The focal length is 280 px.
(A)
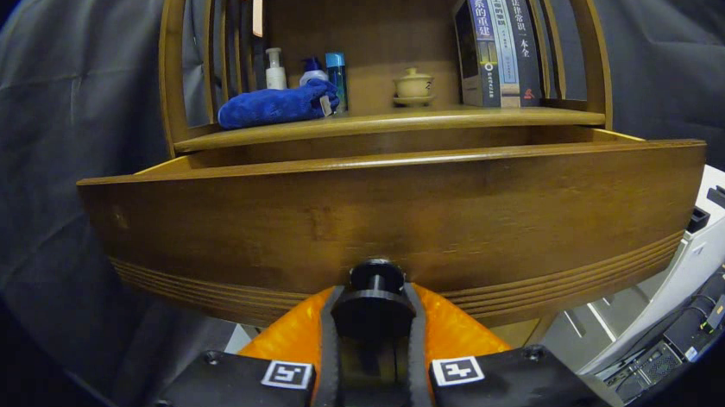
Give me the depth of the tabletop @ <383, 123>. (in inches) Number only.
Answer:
10.9
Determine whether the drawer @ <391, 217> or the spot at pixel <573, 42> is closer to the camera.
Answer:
drawer @ <391, 217>
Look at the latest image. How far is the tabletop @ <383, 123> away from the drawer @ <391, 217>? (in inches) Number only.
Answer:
6.7
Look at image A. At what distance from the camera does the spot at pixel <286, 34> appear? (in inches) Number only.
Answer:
21.7
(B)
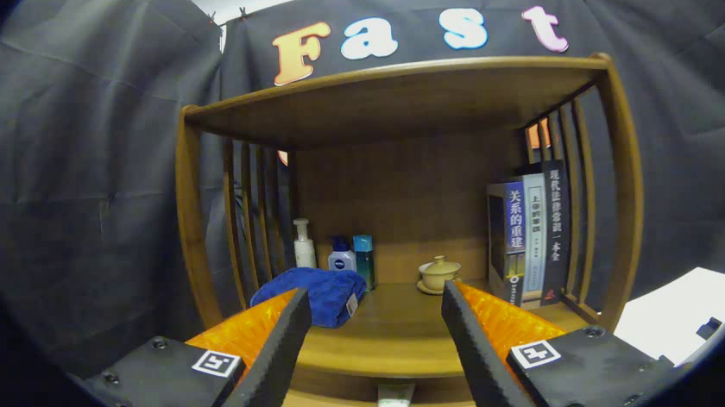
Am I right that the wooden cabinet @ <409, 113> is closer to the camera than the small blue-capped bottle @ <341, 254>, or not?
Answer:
yes
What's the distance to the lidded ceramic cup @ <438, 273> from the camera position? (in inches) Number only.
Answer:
20.5
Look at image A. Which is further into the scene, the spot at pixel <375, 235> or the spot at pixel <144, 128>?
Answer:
spot at pixel <144, 128>
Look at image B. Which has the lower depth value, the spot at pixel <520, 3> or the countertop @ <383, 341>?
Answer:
countertop @ <383, 341>
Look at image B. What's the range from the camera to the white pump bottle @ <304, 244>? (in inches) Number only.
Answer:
24.5
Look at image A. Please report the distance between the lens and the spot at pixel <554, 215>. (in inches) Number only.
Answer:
5.2
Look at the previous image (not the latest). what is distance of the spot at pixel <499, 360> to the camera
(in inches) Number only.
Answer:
2.6
